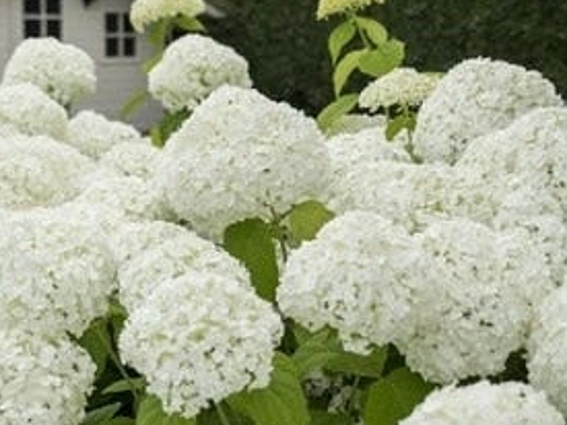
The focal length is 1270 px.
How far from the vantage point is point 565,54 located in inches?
586

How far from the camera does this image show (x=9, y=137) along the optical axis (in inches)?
112

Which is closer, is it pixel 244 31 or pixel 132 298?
pixel 132 298

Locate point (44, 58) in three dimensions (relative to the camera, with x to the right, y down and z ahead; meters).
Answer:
(-0.71, -0.46, 3.79)

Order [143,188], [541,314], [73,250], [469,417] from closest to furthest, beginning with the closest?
[469,417] < [541,314] < [73,250] < [143,188]

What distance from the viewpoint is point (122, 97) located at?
1819 centimetres

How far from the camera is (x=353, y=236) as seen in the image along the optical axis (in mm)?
1645

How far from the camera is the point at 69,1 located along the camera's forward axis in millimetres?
17504

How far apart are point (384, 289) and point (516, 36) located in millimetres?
14277

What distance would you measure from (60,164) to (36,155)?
0.26 feet

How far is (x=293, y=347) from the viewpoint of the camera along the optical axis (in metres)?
2.05

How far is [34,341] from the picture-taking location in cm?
185

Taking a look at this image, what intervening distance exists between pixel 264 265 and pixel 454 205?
0.34 m

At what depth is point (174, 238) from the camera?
1.93m

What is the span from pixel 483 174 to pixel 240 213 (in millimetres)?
439

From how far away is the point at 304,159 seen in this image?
80.5 inches

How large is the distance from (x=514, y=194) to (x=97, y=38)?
1623 centimetres

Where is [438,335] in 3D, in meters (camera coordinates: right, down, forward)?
(0.20, 0.16, 1.63)

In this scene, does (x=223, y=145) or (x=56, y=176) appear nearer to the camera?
(x=223, y=145)

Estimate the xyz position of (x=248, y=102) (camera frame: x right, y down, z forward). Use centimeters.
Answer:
(-6, -18, 212)

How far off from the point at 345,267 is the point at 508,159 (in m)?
0.63

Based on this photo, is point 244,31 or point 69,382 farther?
point 244,31

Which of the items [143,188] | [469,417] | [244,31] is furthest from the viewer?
[244,31]
